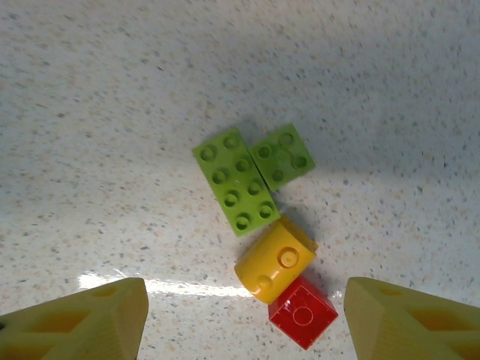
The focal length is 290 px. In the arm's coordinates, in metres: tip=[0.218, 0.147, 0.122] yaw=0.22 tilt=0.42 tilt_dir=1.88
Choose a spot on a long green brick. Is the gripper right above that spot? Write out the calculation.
Long green brick: at (233, 190)
Spot straight below the gripper: (250, 232)
Gap right in the picture ≈ -0.011 m
Gap up in the picture ≈ 0.026 m
Picture right, in the arm's axes = (cos(yaw), sin(yaw)) = (cos(0.22), sin(0.22)) = (0.976, 0.218)
Picture up, in the arm's axes = (-sin(yaw), cos(yaw)) = (-0.218, 0.976)
Move = gap right · picture right + gap up · picture up = -0.011 · (0.976, 0.218) + 0.026 · (-0.218, 0.976) = (-0.016, 0.023) m
Target = tip + move = (0.218, 0.147) + (-0.016, 0.023) = (0.202, 0.170) m
Distance to move = √((-0.016)² + 0.023²) = 0.028 m
Lined up (within 0.02 m)? 0.028 ≥ 0.02, so no
